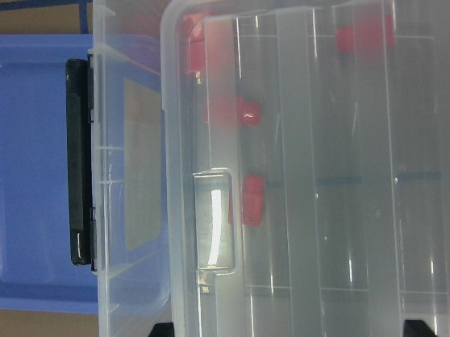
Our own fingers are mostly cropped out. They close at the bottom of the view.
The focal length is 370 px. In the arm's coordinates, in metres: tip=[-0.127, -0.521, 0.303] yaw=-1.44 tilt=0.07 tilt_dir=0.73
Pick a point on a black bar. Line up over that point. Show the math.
Black bar: pixel (77, 161)
Spot straight below the gripper: (280, 229)
Error right in the picture: about -0.168 m
Error up in the picture: about 0.081 m
Picture right, in the arm's axes = (cos(yaw), sin(yaw)) = (cos(-1.44), sin(-1.44)) = (0.130, -0.991)
Picture up, in the arm's axes = (-sin(yaw), cos(yaw)) = (0.991, 0.130)
Move = error right * picture right + error up * picture up = -0.168 * (0.130, -0.991) + 0.081 * (0.991, 0.130) = (0.058, 0.177) m
Target = tip + move = (-0.127, -0.521) + (0.058, 0.177) = (-0.069, -0.344) m
Length of the move = sqrt(0.058^2 + 0.177^2) = 0.186 m
Already lined up (within 0.02 m)? 0.186 >= 0.02, so no
